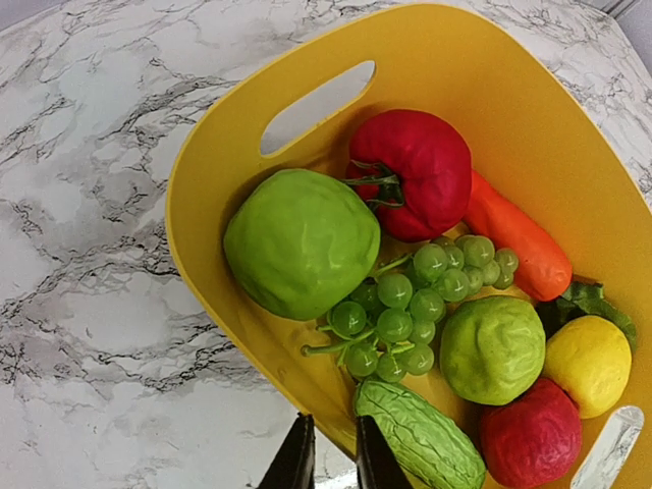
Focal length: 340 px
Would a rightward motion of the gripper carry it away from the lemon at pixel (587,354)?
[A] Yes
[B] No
B
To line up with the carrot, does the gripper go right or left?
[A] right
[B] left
A
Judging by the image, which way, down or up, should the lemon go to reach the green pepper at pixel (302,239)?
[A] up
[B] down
A
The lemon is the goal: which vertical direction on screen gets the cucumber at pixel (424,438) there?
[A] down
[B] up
B
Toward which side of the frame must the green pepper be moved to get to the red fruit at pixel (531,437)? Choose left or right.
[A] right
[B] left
A
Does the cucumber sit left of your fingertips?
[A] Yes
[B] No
B
